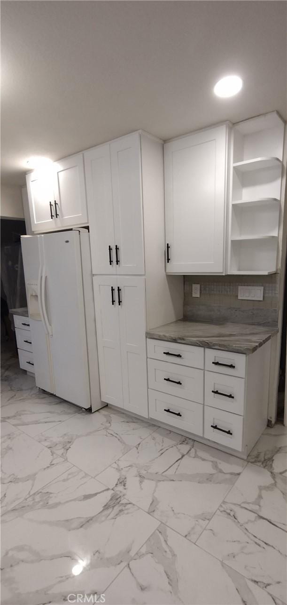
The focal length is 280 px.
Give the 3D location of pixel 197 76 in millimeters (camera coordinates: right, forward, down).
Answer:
(281, 1462, -1160)

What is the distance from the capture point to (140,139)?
2.07 meters

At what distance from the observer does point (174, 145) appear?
2236 mm

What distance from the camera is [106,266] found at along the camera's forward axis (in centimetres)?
245

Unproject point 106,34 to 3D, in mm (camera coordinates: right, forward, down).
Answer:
(-150, 1159, -1095)

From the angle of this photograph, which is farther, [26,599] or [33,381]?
[33,381]

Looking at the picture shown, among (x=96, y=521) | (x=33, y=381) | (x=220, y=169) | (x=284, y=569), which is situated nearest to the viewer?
(x=284, y=569)

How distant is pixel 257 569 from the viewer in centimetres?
133

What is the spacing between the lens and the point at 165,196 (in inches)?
93.2

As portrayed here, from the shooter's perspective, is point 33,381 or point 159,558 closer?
point 159,558

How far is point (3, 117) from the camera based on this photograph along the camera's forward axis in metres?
1.80

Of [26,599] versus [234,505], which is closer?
[26,599]

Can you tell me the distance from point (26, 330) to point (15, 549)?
2.45 m

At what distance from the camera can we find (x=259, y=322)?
2.36 m

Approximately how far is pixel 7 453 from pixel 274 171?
2953mm

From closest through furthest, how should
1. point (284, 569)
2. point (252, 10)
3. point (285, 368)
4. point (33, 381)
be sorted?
point (252, 10) < point (284, 569) < point (285, 368) < point (33, 381)

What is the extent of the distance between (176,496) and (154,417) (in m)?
0.71

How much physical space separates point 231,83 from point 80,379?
8.07 feet

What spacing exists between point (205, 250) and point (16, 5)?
165 centimetres

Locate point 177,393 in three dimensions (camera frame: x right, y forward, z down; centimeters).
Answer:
(27, 224, 71)

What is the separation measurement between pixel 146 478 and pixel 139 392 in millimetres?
699

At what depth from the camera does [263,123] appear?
196 centimetres

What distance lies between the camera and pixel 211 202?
83.7 inches
